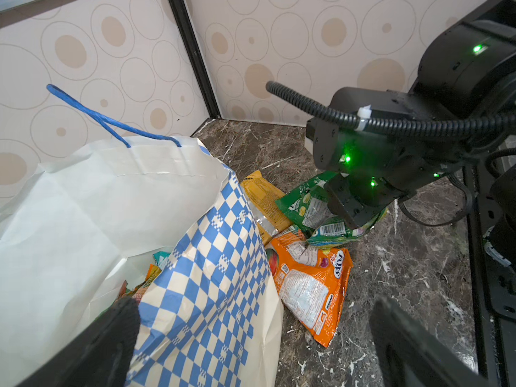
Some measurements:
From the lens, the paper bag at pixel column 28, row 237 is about 0.285m away.
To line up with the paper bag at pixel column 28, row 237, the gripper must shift left.
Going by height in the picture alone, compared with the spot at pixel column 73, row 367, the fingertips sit higher.
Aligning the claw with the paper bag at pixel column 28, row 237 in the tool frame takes 0.273m to the left and 0.105m down.
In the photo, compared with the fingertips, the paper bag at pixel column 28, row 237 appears higher.
